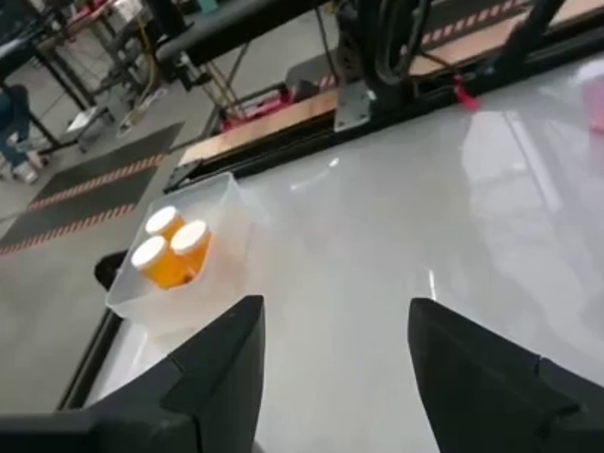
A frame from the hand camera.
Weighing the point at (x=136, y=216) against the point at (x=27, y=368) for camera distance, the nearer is the point at (x=27, y=368).
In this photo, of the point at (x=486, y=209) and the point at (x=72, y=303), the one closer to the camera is the point at (x=486, y=209).
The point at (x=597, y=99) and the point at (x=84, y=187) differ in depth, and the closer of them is the point at (x=597, y=99).
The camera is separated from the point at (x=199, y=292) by 0.47 metres.
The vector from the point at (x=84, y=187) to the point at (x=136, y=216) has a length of 1.00 metres.
